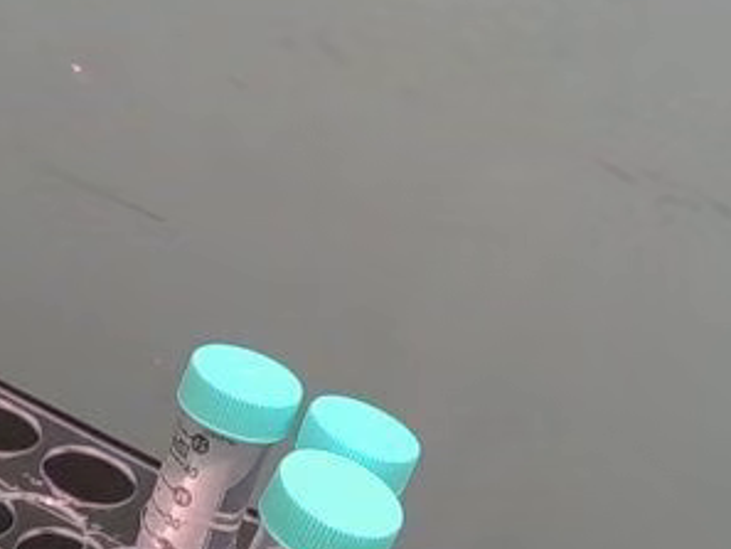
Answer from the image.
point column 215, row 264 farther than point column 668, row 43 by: 10.7 cm
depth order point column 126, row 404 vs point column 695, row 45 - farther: Point column 126, row 404
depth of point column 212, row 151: 75.5 cm
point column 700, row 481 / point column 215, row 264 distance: 40.8 cm
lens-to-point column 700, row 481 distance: 74.5 cm
